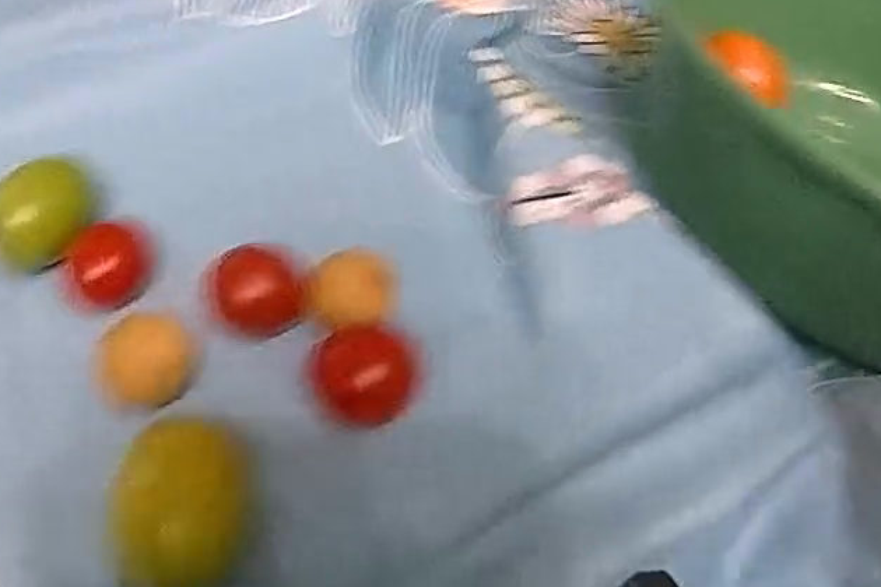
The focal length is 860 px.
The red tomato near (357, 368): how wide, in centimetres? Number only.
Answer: 2.9
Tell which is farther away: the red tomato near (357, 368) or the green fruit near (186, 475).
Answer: red tomato
